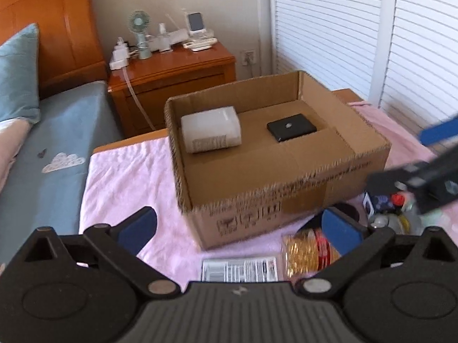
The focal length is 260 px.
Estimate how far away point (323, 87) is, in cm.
40.3
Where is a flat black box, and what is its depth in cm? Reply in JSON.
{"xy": [291, 127], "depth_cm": 40.7}
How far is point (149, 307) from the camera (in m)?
0.050
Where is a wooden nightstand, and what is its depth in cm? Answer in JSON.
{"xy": [172, 76], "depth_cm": 87.9}
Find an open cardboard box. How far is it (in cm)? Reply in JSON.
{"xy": [313, 178], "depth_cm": 25.9}
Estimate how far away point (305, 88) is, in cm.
46.8
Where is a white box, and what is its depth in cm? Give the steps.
Position in the image: (212, 130)
Edges: (182, 135), (240, 124)
Size in pixels = √((240 − 182)² + (135 − 124)²) = 59 px
True size ≈ 8.3 cm
Distance from the camera = focal length × true size / size in pixels = 260 × 8.3 / 59 = 36.6 cm
